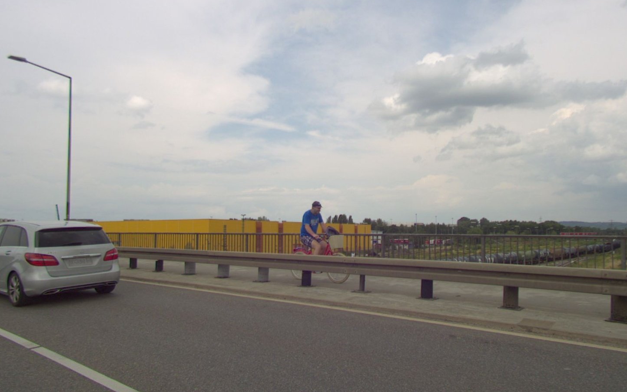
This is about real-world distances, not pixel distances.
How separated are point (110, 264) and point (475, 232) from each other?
23.6 feet

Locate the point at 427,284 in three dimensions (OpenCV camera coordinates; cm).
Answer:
(227, 172, 855)

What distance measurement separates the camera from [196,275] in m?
10.6

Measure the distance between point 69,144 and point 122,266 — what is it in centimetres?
1655

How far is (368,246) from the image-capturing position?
35.7ft

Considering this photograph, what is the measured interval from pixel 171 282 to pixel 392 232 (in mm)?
5371

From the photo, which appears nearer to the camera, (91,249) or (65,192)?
(91,249)

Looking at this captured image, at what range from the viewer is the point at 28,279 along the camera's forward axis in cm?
743

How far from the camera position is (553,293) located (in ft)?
23.3

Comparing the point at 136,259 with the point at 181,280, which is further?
the point at 181,280

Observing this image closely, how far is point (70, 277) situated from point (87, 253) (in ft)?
1.50

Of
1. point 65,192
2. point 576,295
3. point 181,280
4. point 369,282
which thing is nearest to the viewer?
point 576,295

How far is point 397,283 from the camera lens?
8.76m

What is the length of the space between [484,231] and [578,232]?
1.75m

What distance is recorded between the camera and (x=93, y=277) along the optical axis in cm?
738

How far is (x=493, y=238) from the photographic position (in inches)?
357

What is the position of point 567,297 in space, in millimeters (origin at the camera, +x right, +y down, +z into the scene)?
(4037, 1569, 6763)

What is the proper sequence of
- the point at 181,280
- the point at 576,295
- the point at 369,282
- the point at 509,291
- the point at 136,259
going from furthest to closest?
the point at 181,280 > the point at 369,282 > the point at 136,259 > the point at 509,291 > the point at 576,295

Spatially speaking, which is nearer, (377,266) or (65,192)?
(377,266)

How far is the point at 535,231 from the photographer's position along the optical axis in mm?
8444

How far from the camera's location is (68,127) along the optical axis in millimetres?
21518

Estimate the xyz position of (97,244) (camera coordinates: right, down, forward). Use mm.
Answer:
(-3726, 815, 7505)

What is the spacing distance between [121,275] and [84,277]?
2.00 ft
